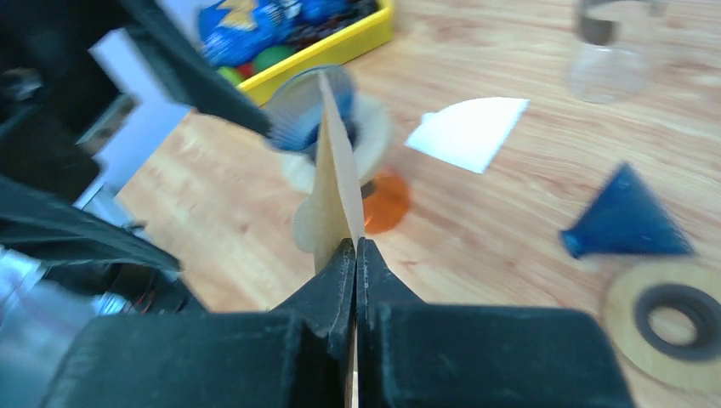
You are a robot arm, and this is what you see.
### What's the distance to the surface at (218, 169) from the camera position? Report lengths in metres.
Approximately 0.633m.

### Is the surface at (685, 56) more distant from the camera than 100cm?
No.

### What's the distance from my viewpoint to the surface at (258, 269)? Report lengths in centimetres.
Approximately 50.2cm.

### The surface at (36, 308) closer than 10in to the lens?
No.

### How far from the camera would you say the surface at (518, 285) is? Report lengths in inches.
Approximately 14.5in.

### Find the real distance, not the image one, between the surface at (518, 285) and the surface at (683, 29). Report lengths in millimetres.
Approximately 361mm.

